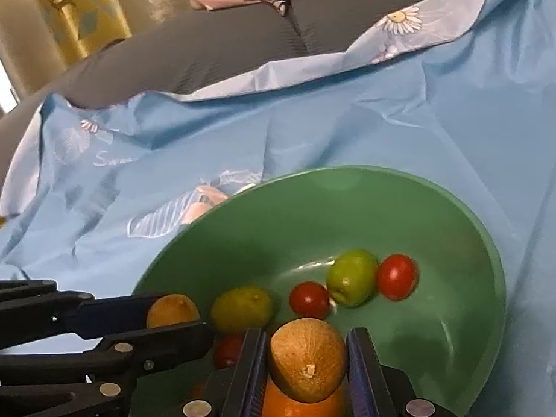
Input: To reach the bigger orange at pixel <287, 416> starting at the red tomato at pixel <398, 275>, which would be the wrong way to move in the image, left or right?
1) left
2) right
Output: 2)
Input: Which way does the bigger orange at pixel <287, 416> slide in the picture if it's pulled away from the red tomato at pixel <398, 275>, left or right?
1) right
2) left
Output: 2)
